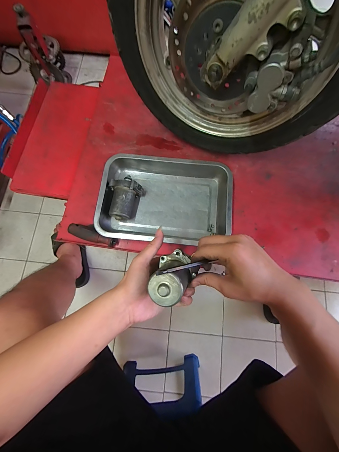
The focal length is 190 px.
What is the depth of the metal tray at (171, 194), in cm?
47.0
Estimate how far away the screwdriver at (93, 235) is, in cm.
45.4
